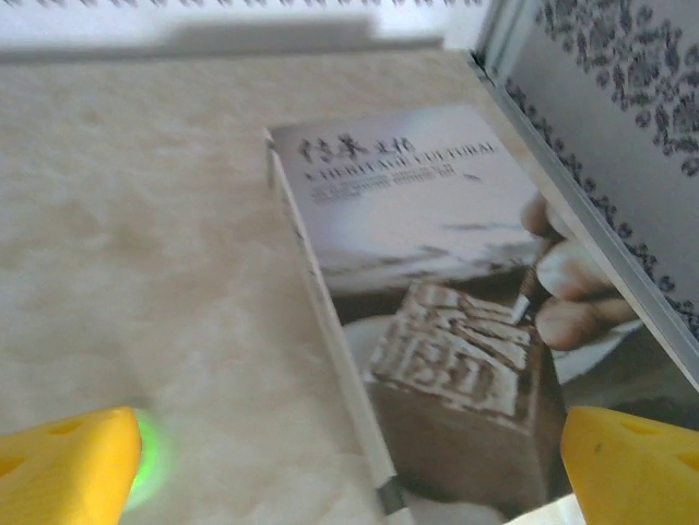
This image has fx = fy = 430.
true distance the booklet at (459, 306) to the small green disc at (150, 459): 18 cm
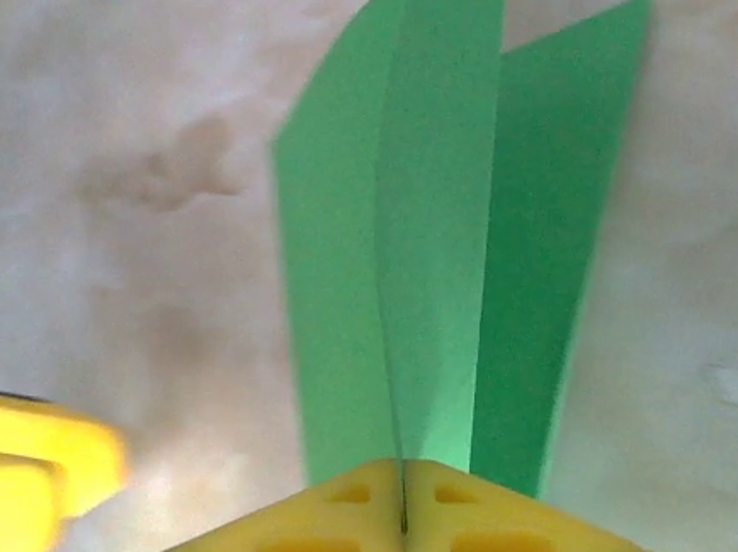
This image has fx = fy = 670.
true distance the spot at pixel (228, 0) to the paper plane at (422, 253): 13 cm
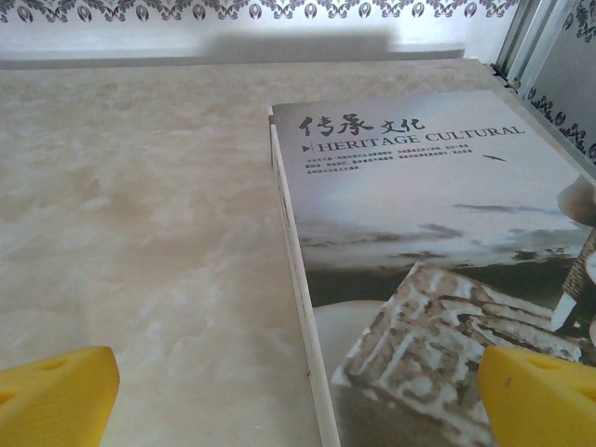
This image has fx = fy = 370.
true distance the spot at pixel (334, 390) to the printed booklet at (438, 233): 9 cm
